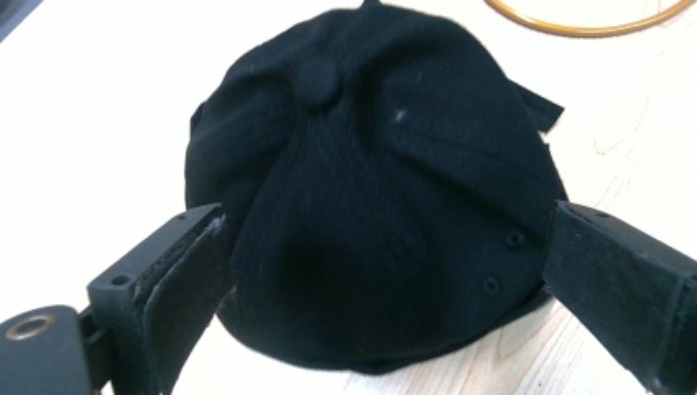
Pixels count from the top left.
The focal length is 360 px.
So which is further, the spot at (156, 69) or the stand @ (589, 25)? the spot at (156, 69)
What is the Euclidean distance between the stand @ (589, 25) and the spot at (156, 69)? Don't use digits. thirty-one centimetres
Compute the depth of the spot at (597, 25) in camera coordinates. Don't use digits. twenty-three centimetres
how far away is the spot at (36, 140) from the camera in this shot
Don't use digits. twenty-eight centimetres
Camera-wise, the spot at (48, 101) or the spot at (548, 40), which is closer? the spot at (548, 40)
Which is farther out, the spot at (633, 175) or the spot at (74, 297)? the spot at (74, 297)
